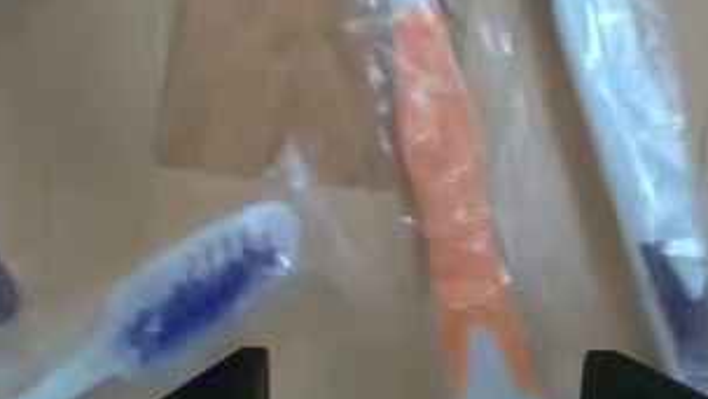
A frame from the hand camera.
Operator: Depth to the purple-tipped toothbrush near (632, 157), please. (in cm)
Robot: ~12.6 centimeters
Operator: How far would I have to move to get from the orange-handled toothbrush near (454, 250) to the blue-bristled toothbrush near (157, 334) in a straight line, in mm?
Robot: ~48 millimeters
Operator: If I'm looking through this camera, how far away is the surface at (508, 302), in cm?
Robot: ~12.3 centimeters
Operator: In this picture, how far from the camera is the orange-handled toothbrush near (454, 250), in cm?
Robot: ~12.2 centimeters
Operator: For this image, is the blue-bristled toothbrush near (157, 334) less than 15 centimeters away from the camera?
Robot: yes
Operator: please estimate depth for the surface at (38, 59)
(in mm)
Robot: ~115 millimeters
